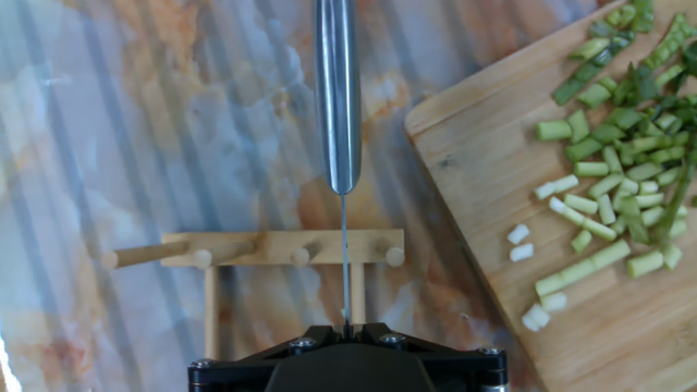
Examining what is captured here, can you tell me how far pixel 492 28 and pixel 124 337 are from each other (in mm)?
327

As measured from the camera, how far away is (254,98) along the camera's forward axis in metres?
0.341

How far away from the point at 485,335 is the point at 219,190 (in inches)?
8.07

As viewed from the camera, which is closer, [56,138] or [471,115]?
[471,115]

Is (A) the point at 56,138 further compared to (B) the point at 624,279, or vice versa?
(A) the point at 56,138

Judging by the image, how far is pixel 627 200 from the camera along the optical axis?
0.304 meters

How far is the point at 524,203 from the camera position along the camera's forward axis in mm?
316

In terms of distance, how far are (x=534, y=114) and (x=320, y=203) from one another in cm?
15.2

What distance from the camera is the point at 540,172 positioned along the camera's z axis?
12.49 inches

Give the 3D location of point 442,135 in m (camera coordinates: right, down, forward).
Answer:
(0.058, -0.044, 0.320)

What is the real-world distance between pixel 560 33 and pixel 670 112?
8.6 centimetres

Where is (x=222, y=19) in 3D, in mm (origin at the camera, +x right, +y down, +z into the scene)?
(-91, -128, 344)

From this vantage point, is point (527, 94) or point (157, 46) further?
point (157, 46)

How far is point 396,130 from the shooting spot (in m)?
0.338

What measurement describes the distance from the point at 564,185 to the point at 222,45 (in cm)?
24.7

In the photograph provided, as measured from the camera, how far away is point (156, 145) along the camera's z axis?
34.0 centimetres

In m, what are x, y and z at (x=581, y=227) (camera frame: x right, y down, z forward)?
(0.145, 0.015, 0.313)

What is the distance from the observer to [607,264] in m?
0.309

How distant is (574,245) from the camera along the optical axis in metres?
0.309

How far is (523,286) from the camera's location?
313mm

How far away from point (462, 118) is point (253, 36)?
155 millimetres
